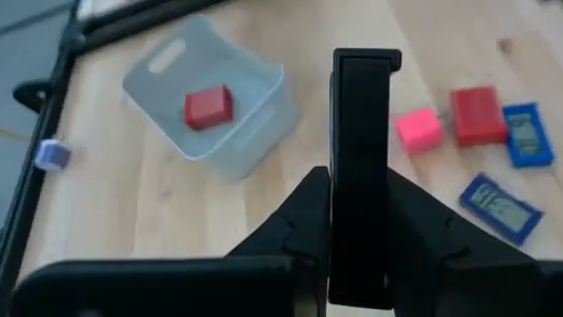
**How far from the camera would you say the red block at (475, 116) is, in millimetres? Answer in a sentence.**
From where the picture was taken, the red block at (475, 116) is about 362 millimetres away.

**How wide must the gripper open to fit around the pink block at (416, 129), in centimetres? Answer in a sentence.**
Width-wise, the pink block at (416, 129) comes in at 4.4 centimetres.

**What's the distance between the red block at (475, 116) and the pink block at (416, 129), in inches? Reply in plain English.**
Straight-line distance, the red block at (475, 116) to the pink block at (416, 129): 2.3 inches.

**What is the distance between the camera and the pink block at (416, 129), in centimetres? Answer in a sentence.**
In this image, the depth of the pink block at (416, 129) is roughly 36.8 centimetres.

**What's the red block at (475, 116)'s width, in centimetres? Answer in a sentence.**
The physical width of the red block at (475, 116) comes out to 4.6 centimetres.

